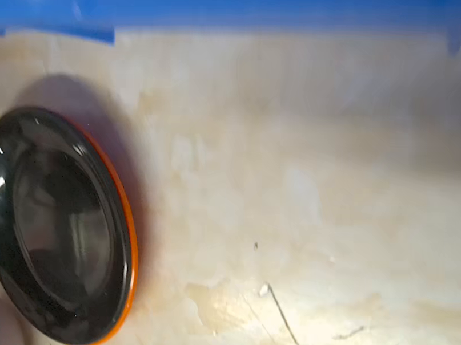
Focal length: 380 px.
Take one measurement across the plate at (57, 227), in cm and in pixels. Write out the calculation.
Physical size ≈ 14.7 cm
Edges: (18, 108), (97, 344)
Apparent size = √((97 − 18)² + (344 − 108)²) = 249 px
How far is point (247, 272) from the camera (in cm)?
19.6
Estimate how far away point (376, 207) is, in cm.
15.5
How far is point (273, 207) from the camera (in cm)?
18.1
